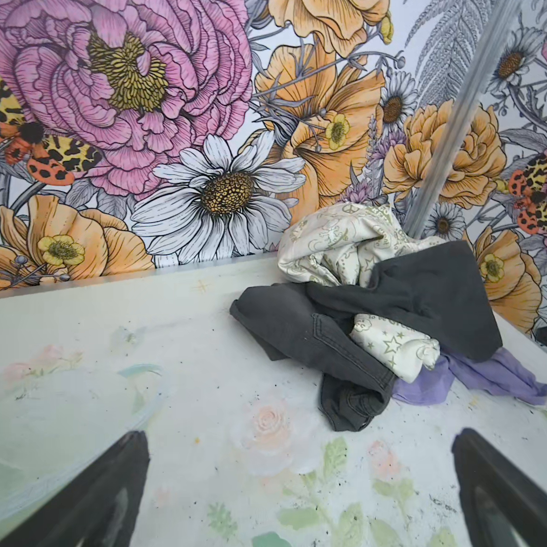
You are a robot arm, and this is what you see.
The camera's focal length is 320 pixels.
Operator: Is the cloth @ (405, 349) broader than 0.03 meters?
Options: No | Yes
Robot: Yes
Operator: Camera directions only: what left/right, up/down and forward/back move takes the black garment @ (427, 291) to the cloth @ (405, 349)?
Options: 0.073 meters right, 0.067 meters up and 0.109 meters back | 0.073 meters left, 0.067 meters down and 0.109 meters back | 0.073 meters right, 0.067 meters down and 0.109 meters back | 0.073 meters left, 0.067 meters up and 0.109 meters back
Robot: 0.073 meters left, 0.067 meters down and 0.109 meters back
